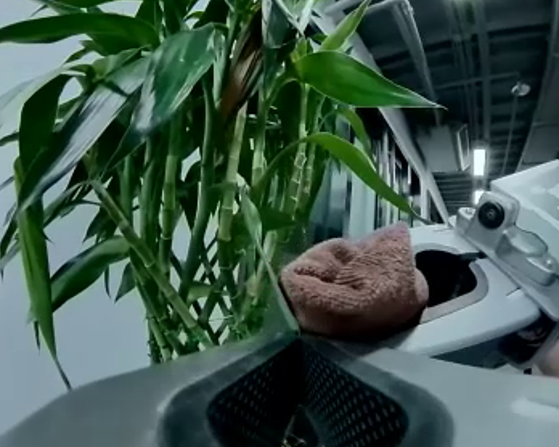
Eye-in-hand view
> the depth at the surface at (498, 79)?
1.80 metres or so.
> How far would I have to move to get from the surface at (346, 190) to the surface at (359, 230) in a straight line?
Somewhere around 0.50 metres.
> ok so the surface at (359, 230) and the surface at (167, 235), which one is further away from the camera in this shot
That's the surface at (359, 230).
> Which of the surface at (156, 320) and the surface at (461, 47) is the camera farther from?
The surface at (461, 47).
> The surface at (156, 320) from the surface at (461, 47), distance?
That's roughly 2.92 metres.
> Where along the depth axis is the surface at (416, 47), counting from the camera?
1.54 metres.
> What depth would a depth sensor at the camera report for the surface at (346, 190)?
The camera is 1.42 metres from the surface at (346, 190).
